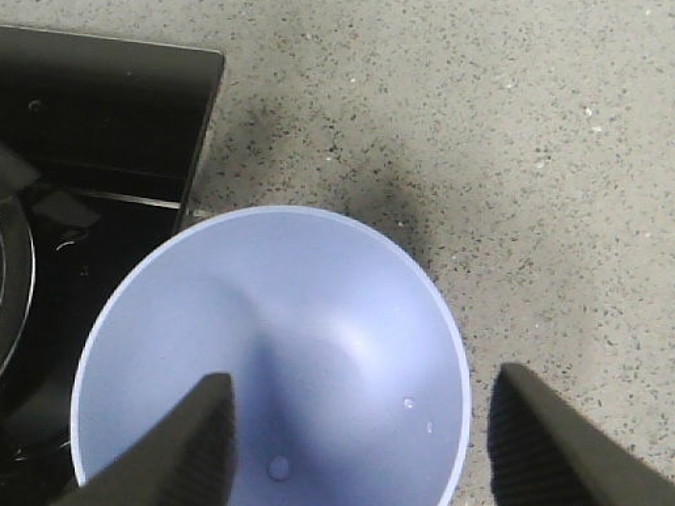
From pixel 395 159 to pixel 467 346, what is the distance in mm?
105

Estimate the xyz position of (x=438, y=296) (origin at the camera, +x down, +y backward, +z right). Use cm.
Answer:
(1.7, -24.0, 3.8)

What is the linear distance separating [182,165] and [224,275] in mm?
92

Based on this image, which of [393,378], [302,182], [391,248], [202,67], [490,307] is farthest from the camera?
[202,67]

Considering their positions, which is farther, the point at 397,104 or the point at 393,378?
the point at 397,104

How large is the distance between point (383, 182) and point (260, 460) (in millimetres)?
149

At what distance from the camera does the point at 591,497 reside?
7.3cm

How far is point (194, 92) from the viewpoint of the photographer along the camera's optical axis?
362 mm

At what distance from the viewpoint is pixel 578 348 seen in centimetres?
30.0

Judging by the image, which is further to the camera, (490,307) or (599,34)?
(599,34)

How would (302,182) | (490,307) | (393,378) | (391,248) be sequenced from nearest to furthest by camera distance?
(391,248) → (393,378) → (490,307) → (302,182)

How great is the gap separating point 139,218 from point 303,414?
136 millimetres

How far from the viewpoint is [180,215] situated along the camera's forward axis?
342 mm

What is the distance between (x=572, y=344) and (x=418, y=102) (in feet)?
0.49

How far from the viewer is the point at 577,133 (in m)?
0.33

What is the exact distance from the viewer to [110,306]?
25.4 cm

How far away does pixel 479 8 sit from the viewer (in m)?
0.36

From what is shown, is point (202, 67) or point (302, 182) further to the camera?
point (202, 67)

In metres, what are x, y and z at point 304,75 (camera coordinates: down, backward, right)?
(-0.100, -0.361, -0.018)

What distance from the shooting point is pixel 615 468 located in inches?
3.10

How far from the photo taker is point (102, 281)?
0.34 meters

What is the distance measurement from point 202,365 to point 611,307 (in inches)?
7.69

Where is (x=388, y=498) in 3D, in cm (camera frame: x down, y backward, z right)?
(9.6, -25.4, 2.0)
